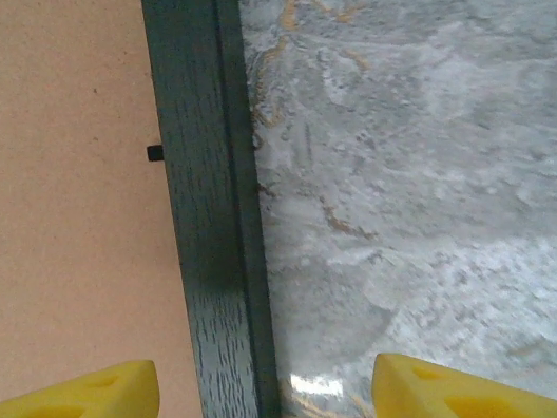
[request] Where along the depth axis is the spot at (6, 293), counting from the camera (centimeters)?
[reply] 15.4
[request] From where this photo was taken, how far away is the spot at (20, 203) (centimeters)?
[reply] 14.5
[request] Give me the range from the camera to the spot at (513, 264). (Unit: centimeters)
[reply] 12.1
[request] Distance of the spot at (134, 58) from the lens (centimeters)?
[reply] 12.7
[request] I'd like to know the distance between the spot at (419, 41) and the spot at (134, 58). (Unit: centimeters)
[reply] 8.4
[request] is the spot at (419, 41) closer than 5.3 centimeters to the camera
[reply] no
